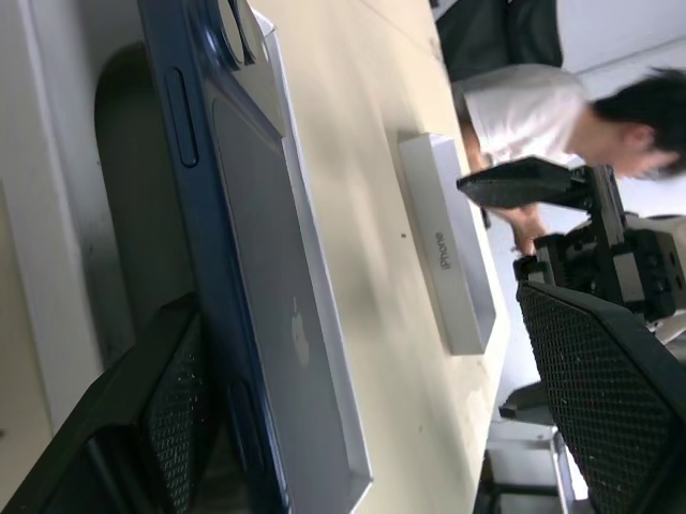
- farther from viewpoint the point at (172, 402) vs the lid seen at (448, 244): lid seen at (448, 244)
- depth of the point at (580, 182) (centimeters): 18
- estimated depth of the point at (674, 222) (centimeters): 18
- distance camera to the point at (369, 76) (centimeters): 32
